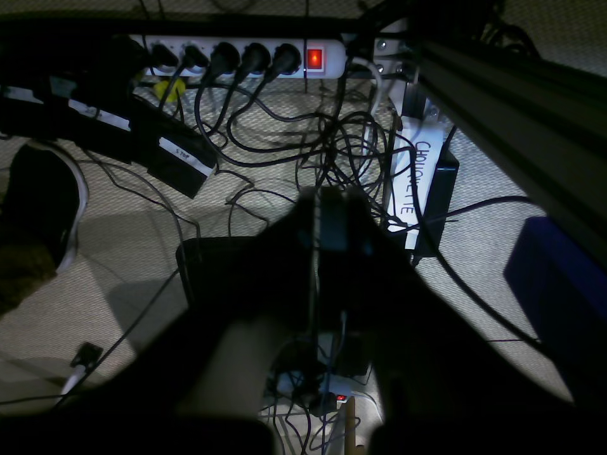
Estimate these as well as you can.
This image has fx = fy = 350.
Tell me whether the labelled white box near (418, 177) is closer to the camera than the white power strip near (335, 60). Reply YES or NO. NO
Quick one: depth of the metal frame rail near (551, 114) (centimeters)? 18.2
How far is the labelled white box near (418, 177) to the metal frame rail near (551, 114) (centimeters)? 39.7
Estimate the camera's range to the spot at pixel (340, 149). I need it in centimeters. 60.4
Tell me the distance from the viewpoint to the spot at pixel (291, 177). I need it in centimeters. 65.6
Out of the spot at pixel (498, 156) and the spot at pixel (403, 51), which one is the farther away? spot at pixel (403, 51)
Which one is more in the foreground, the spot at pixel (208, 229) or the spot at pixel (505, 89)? spot at pixel (505, 89)
